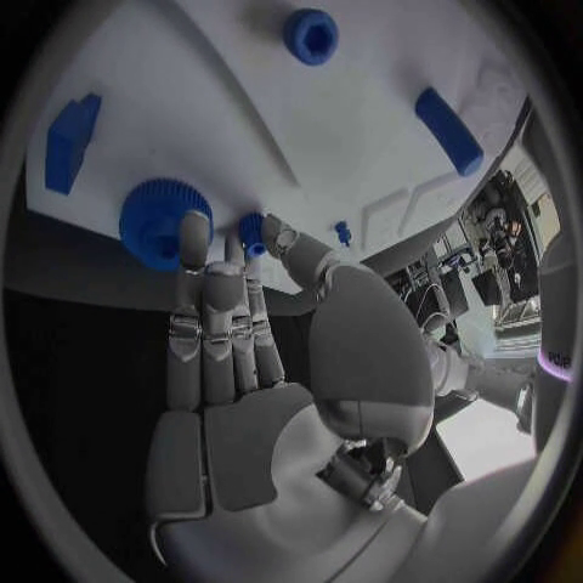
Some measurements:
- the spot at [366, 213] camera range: 6 inches
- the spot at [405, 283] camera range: 48 inches
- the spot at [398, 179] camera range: 4 inches
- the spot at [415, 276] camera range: 42 inches
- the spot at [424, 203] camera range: 6 inches
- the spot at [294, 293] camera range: 14 inches
